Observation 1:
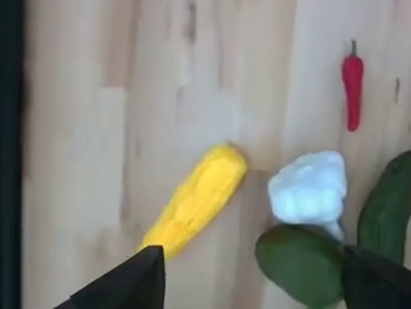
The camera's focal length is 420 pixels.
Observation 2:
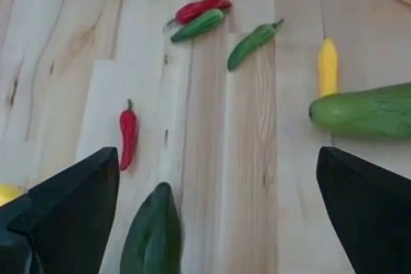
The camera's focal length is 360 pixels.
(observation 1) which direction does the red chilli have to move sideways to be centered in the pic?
left

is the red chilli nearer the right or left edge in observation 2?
left

